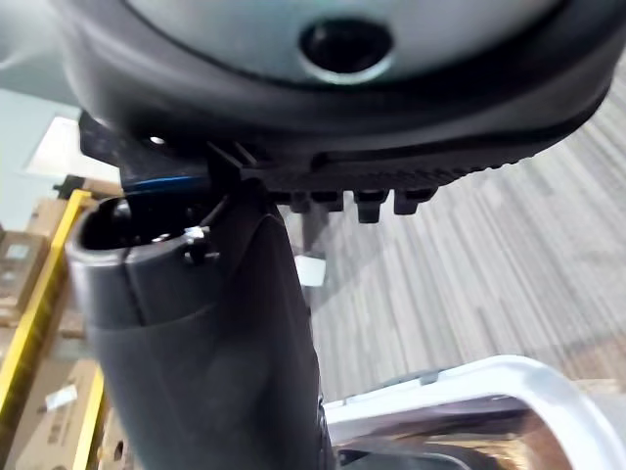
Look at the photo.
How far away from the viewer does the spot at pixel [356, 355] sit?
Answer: About 121.0 centimeters.
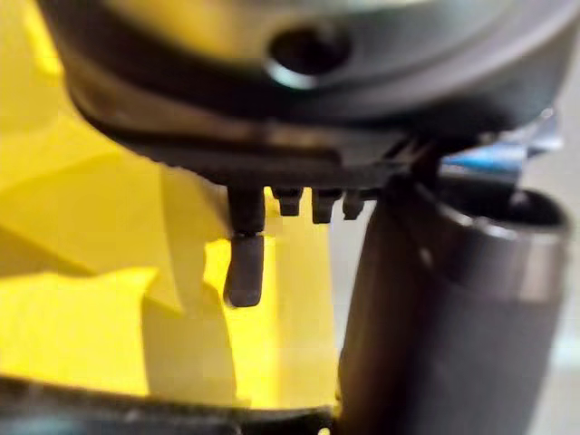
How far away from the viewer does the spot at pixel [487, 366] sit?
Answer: About 4.8 centimeters.
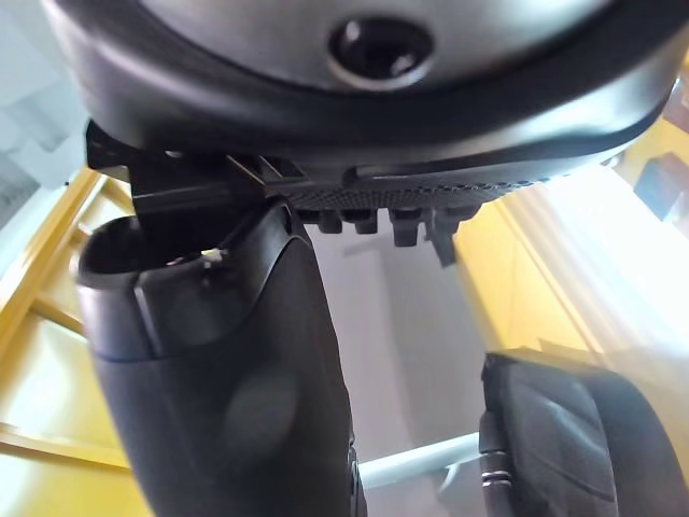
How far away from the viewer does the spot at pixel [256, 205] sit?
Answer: About 6.6 centimeters.
